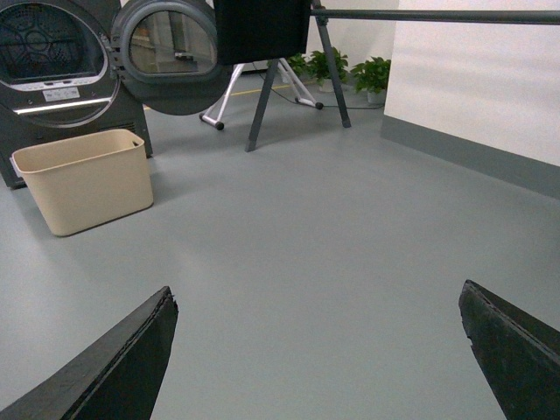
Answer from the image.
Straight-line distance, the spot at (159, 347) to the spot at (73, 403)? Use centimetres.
Estimated: 2.9 centimetres.

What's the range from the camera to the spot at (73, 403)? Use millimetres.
The depth is 61 millimetres.

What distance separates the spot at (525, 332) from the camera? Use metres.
It's 0.076 metres away.

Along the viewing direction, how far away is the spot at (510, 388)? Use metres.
0.080 metres, roughly.

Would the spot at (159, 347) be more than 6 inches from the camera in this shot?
no

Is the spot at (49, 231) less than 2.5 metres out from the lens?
yes

